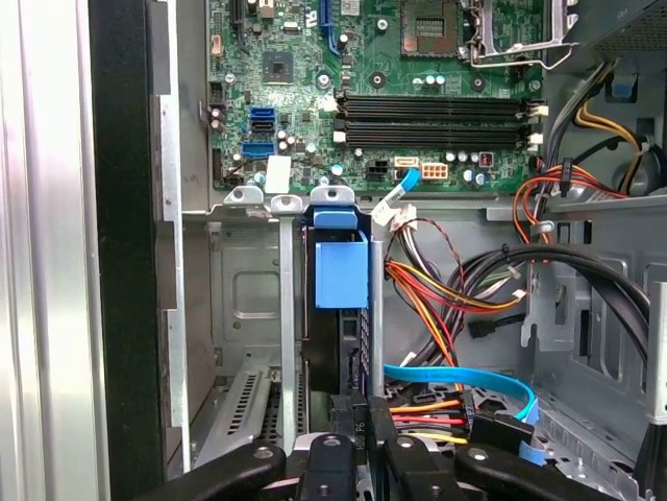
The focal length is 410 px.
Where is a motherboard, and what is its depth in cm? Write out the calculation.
Pixel: (357, 89)
Opposite edges: (208, 97), (540, 97)
Apparent size = 540 − 208 = 332 px
True size ≈ 24.2 cm
Depth = focal length × true size / apparent size = 410 × 24.2 / 332 = 29.9 cm
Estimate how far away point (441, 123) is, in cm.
30.0
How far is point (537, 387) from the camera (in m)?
0.319
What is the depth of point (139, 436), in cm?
14.6
